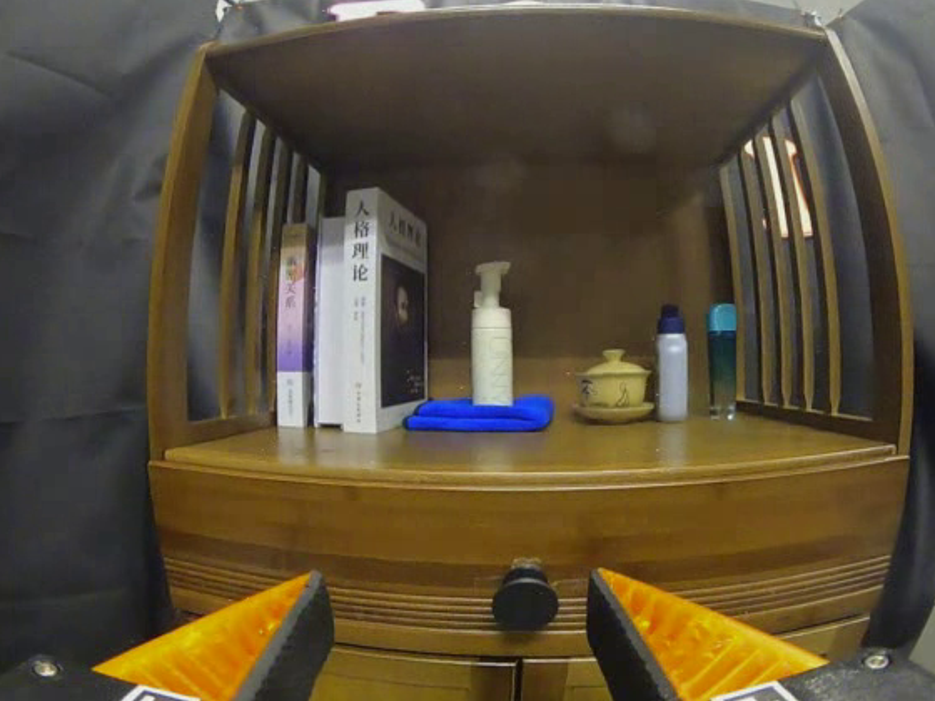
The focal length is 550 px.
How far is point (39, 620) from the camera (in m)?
0.613
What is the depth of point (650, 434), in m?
0.445
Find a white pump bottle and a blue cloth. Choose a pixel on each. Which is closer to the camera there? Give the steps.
White pump bottle: at (490, 316), depth ≈ 59.1 cm
Blue cloth: at (446, 416), depth ≈ 51.8 cm
Compare the depths: 51.8 < 59.1
Closer: blue cloth
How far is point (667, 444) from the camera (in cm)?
38.9
